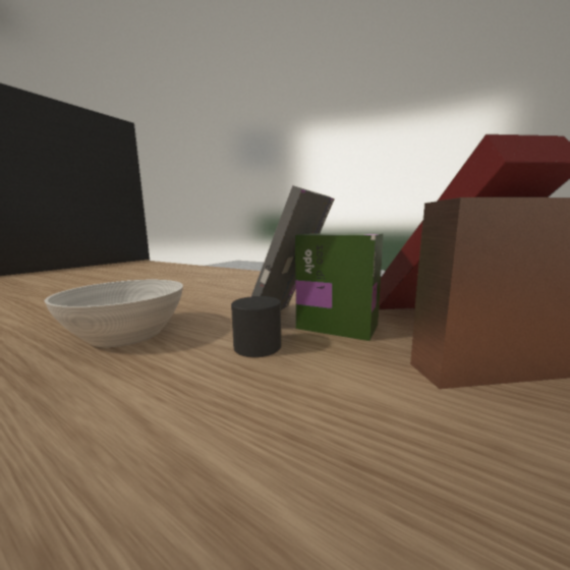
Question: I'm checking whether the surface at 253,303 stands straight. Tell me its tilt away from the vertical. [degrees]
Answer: ~90°

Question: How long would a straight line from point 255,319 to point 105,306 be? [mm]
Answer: ~116 millimetres

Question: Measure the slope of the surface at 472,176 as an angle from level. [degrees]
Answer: ~90°

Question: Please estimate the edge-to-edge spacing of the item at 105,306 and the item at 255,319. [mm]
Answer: ~61 millimetres

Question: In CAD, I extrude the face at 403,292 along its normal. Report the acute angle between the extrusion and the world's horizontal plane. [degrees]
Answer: ~49°

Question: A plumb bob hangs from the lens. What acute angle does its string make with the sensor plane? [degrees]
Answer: ~12°

